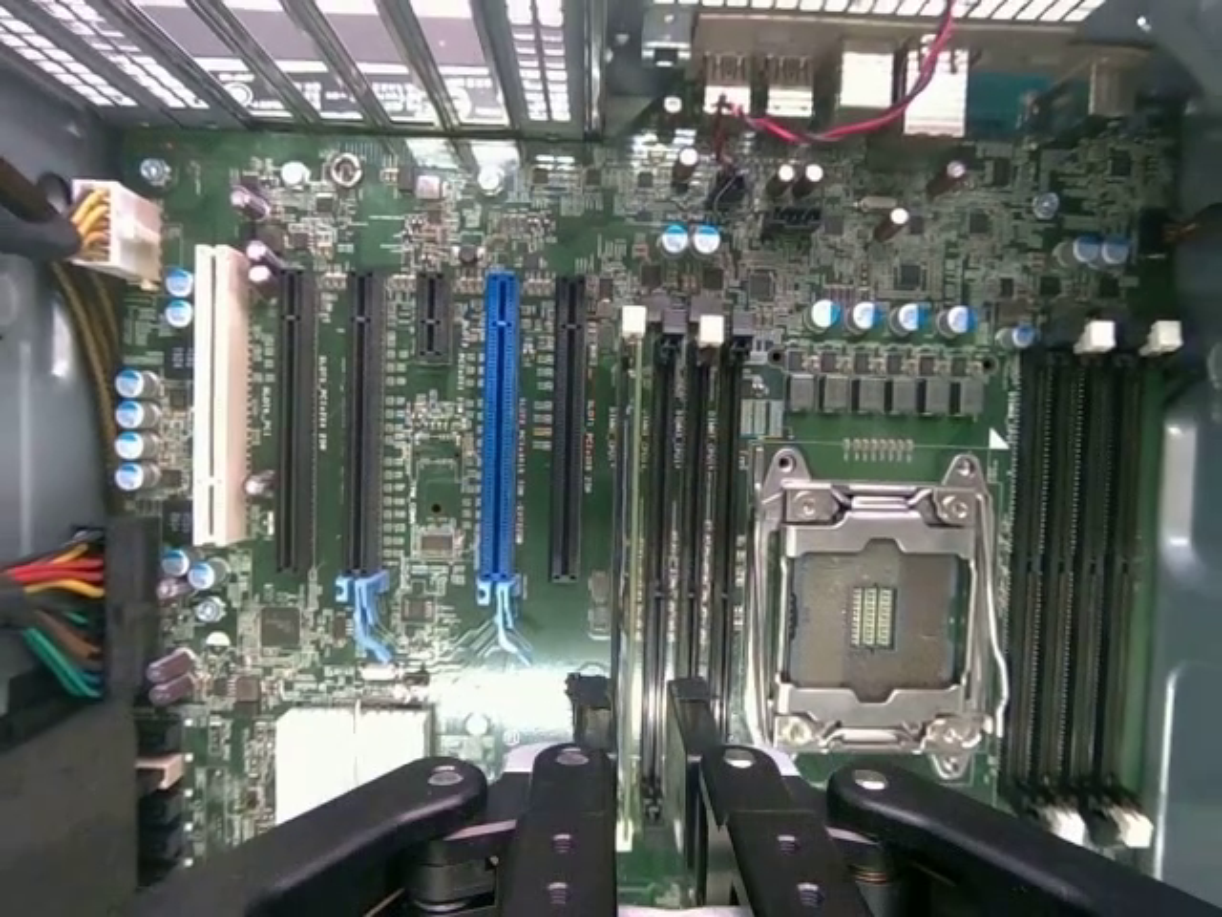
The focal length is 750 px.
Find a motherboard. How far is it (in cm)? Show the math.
Pixel: (510, 447)
Edges: (161, 519), (1150, 513)
Apparent size = √((1150 − 161)² + (519 − 513)²) = 989 px
Actual size ≈ 30.7 cm
Distance from the camera = focal length × actual size / apparent size = 750 × 30.7 / 989 = 23.3 cm
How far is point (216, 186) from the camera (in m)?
0.226
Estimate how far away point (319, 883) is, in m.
0.078
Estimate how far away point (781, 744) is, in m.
0.232
